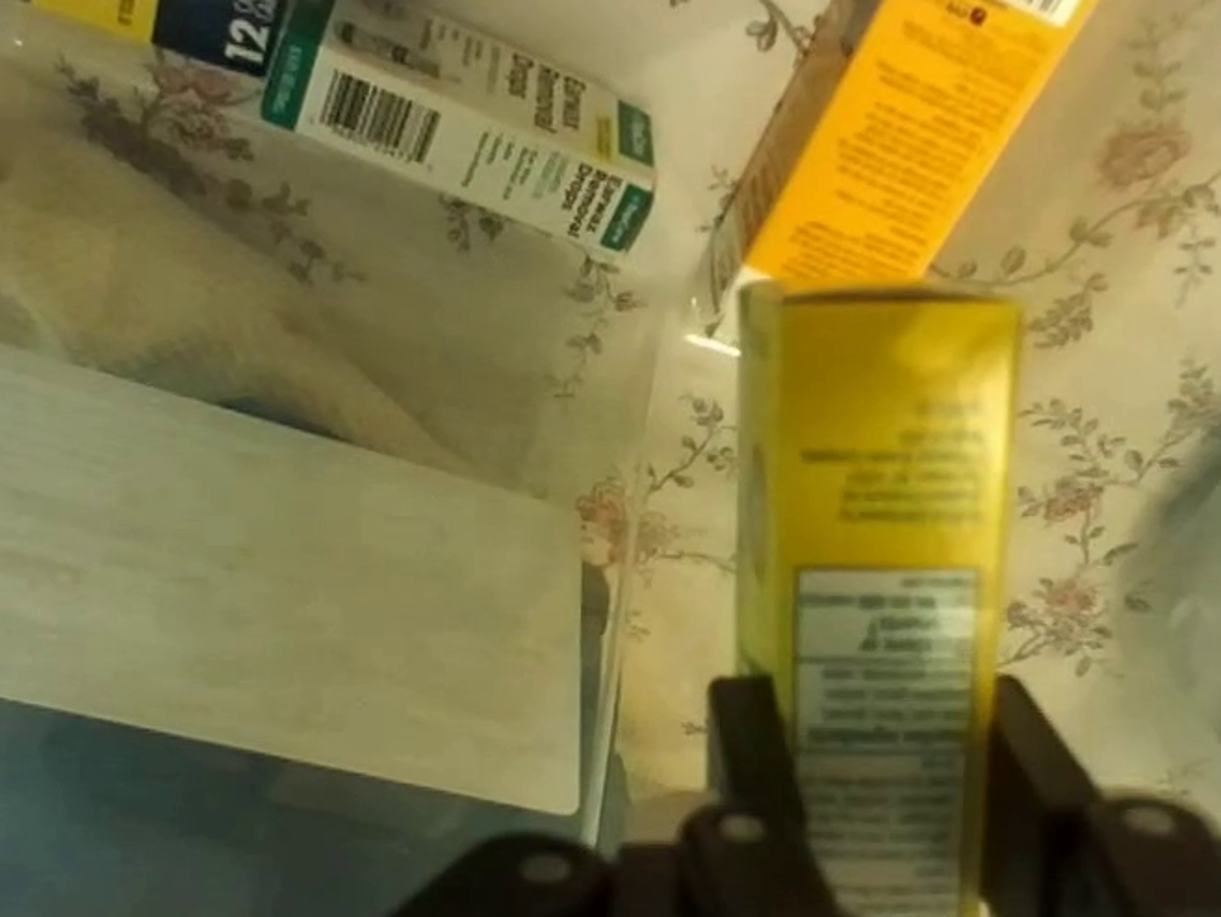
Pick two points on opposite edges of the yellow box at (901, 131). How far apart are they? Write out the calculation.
True span ≈ 5.9 cm
Edges: (801, 66), (980, 182)
Span in the image = √((980 - 801)² + (182 - 66)²) = 213 px
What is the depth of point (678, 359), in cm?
45.4
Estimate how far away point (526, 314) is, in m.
0.440
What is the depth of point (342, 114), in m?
0.351
